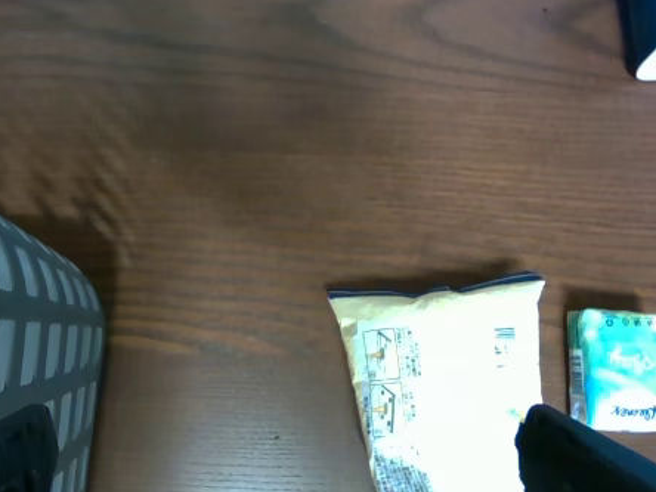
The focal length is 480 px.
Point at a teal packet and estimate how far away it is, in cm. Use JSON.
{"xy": [619, 383], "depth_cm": 29.1}
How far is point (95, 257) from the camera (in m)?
0.331
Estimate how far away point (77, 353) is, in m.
0.257
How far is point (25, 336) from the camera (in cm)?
19.2
